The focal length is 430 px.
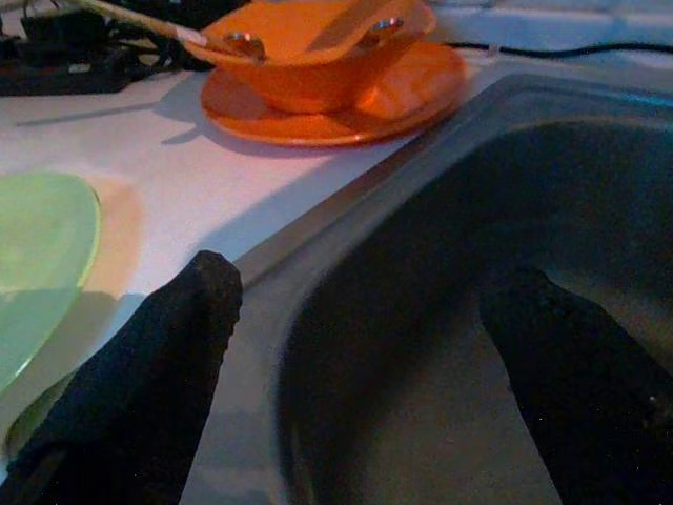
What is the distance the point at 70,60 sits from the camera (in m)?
0.423

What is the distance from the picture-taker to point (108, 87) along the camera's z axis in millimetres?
424

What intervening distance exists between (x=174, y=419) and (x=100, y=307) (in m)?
0.142

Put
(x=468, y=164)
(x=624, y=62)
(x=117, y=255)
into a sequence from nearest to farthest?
1. (x=117, y=255)
2. (x=468, y=164)
3. (x=624, y=62)

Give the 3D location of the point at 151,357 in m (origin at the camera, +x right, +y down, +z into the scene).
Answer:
(-0.029, 0.018, 0.064)

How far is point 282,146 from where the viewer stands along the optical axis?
0.294 metres

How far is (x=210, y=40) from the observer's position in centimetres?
29.3

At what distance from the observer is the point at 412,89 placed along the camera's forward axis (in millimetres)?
321

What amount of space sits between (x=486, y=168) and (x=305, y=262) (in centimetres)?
16.0

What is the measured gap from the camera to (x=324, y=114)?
1.045ft

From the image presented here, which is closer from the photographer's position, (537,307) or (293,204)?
(537,307)

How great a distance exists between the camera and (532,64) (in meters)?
0.375

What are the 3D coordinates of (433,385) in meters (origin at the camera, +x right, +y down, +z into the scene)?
(0.072, 0.106, 0.310)

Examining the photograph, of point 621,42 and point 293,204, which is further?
point 621,42

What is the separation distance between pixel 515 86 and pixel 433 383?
0.809 ft

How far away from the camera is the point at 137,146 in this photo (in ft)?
1.042

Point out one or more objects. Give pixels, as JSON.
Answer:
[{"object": "bowl", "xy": [314, 47]}]

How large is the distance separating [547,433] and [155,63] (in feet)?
1.651
